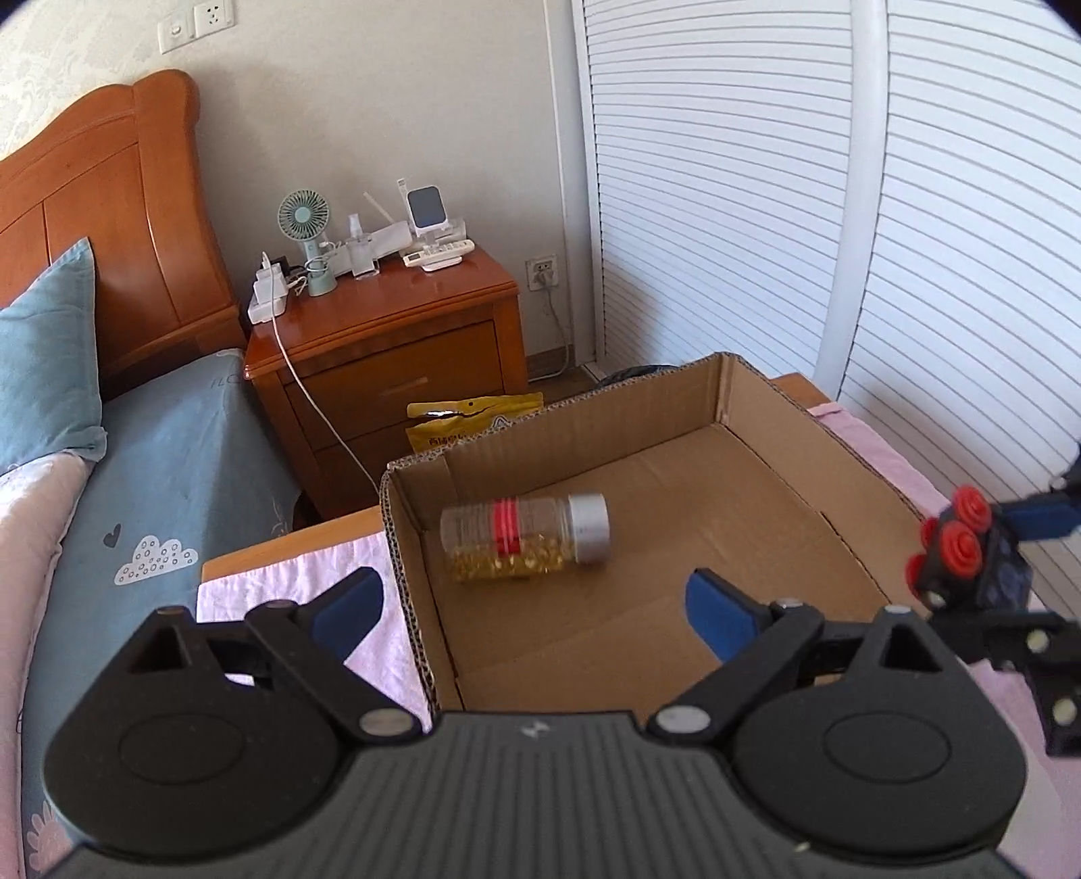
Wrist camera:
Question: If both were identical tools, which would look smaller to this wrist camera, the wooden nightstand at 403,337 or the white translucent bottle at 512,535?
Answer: the wooden nightstand

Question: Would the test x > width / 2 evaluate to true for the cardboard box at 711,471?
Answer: yes

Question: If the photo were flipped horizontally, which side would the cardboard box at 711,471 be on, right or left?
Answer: left

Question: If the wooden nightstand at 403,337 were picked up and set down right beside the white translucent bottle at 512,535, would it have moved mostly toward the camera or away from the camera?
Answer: toward the camera

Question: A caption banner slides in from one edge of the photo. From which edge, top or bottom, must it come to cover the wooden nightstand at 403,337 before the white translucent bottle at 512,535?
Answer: top

